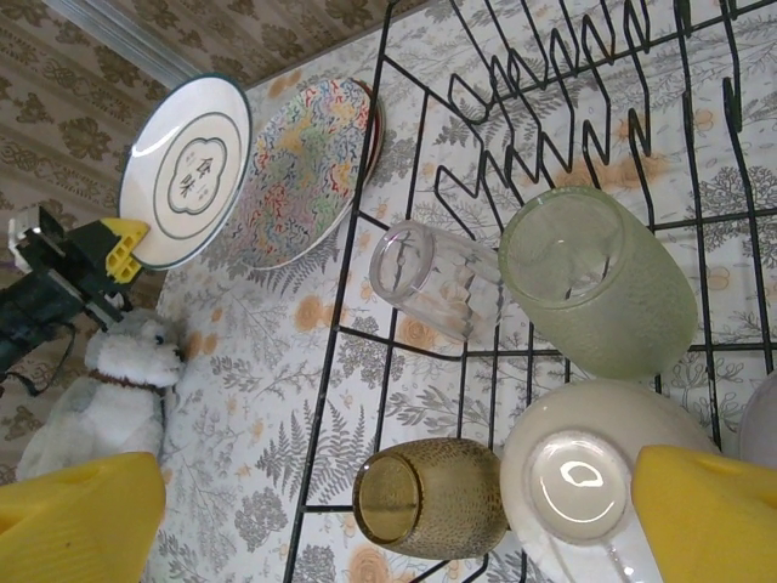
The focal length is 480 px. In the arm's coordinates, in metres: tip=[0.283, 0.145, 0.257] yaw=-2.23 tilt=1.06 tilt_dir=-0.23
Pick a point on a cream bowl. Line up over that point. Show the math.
Cream bowl: at (573, 446)
Where the gripper would land: (610, 500)
Offset right in the image: about -0.011 m
Offset up in the image: about 0.023 m
Image right, in the arm's axes = (cos(yaw), sin(yaw)) = (cos(-2.23), sin(-2.23)) = (-0.612, -0.790)
Image up, in the arm's axes = (-sin(yaw), cos(yaw)) = (0.790, -0.612)
Move = offset right * image right + offset up * image up = -0.011 * (-0.612, -0.790) + 0.023 * (0.790, -0.612) = (0.025, -0.005) m
Target = tip + move = (0.283, 0.145) + (0.025, -0.005) = (0.308, 0.140) m
Distance to move = sqrt(0.025^2 + (-0.005)^2) = 0.025 m
Lined up already (within 0.02 m)? 0.025 >= 0.02, so no
